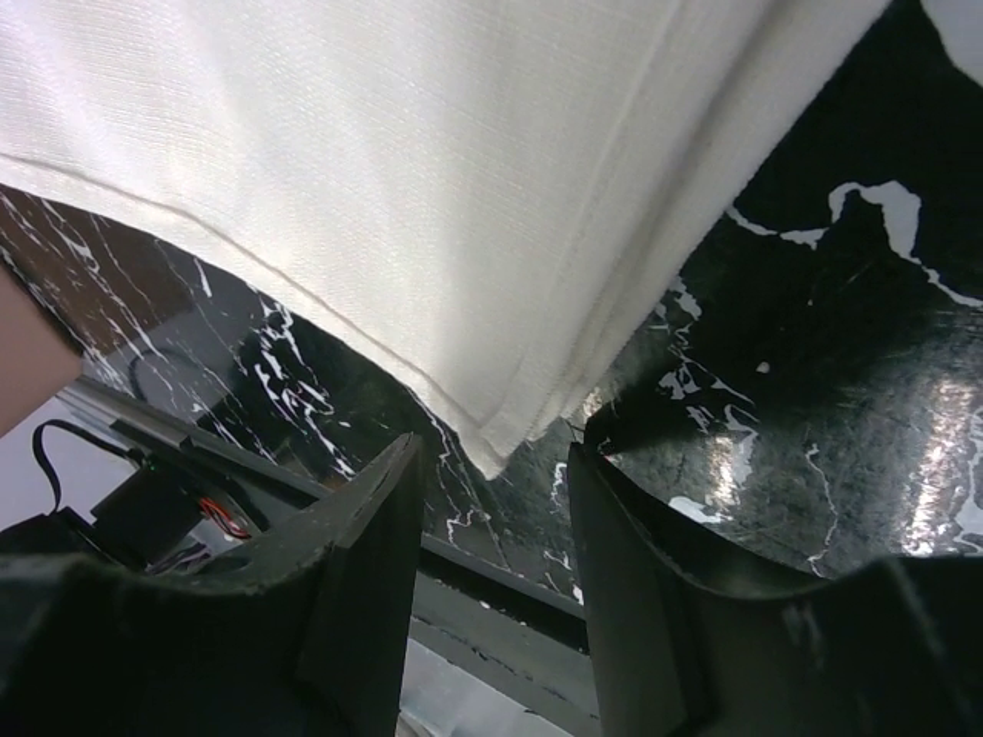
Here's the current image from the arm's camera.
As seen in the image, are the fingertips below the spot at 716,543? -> no
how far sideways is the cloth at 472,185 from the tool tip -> 3 mm to the left
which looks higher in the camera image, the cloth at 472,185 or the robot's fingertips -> the cloth at 472,185
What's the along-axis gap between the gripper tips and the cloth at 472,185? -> 13 mm
